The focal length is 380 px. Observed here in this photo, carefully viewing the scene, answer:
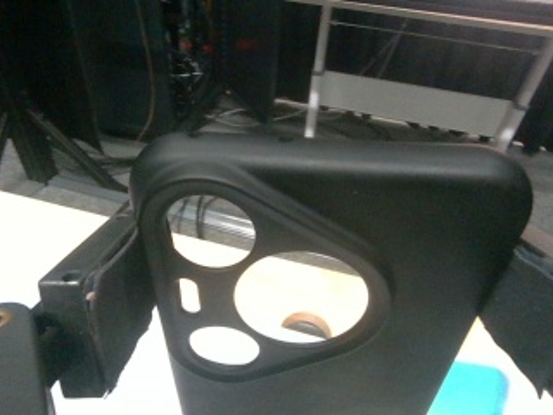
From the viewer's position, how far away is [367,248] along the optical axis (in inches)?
2.91

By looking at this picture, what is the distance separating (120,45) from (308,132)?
2.641 ft

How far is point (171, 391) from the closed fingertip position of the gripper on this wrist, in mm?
236

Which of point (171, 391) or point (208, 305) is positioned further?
point (171, 391)

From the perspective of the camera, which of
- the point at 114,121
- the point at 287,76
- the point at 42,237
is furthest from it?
the point at 287,76

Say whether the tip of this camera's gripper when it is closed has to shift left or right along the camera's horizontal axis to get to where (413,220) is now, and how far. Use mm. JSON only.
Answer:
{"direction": "right", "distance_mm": 18}

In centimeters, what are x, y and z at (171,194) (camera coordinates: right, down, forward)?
(-2.0, -0.2, 7.0)

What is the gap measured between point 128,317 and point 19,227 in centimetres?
44.1

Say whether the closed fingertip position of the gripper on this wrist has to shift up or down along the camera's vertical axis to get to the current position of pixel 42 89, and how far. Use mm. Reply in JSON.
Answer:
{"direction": "up", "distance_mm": 428}

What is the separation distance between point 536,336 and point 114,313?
8.1cm

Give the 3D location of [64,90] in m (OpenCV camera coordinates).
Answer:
(-0.755, -0.417, 1.324)

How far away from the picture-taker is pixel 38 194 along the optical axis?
142.4 centimetres

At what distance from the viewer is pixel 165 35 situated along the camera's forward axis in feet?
4.219

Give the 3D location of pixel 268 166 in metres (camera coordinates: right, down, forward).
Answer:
(-0.001, -0.007, 0.068)

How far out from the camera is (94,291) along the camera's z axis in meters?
0.066

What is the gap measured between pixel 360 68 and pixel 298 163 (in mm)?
1846

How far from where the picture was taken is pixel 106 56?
1.310 m

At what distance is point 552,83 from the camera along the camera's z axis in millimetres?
1726

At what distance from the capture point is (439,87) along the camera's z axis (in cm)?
174.8

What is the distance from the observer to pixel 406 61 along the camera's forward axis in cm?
170.5

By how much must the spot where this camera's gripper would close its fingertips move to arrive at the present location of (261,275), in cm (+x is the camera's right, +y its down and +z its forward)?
(-2.3, 6.7, 29.1)

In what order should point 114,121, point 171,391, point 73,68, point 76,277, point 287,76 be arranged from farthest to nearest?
1. point 287,76
2. point 114,121
3. point 73,68
4. point 171,391
5. point 76,277

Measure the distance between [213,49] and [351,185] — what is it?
1992mm

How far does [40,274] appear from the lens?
0.366m

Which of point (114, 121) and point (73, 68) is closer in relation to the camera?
point (73, 68)

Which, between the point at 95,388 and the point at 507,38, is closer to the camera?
the point at 95,388

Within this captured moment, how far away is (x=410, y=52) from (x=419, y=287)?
183.9 cm
